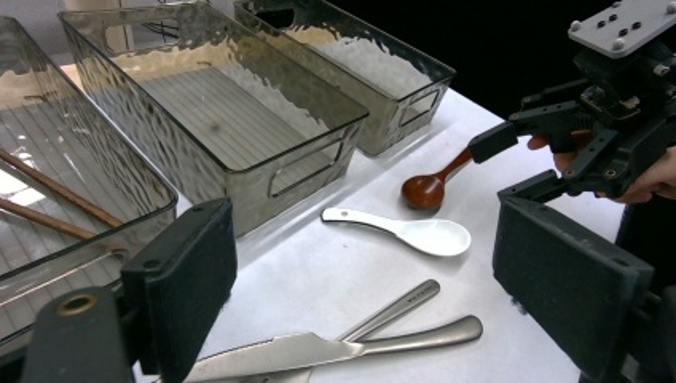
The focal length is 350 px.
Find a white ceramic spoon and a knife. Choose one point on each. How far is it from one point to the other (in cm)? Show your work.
White ceramic spoon: at (440, 236), depth ≈ 31.5 cm
Knife: at (292, 351), depth ≈ 22.0 cm
Gap across the image ≈ 13.7 cm
Depth gap = 31.5 - 22.0 = 9.5 cm
Distance = √(gap across the image² + depth gap²) = √(13.7² + 9.5²) = 16.7 cm
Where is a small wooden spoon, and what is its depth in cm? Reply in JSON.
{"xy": [423, 187], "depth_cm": 35.1}
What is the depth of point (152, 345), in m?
0.066
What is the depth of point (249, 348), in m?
0.217
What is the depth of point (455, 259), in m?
0.320
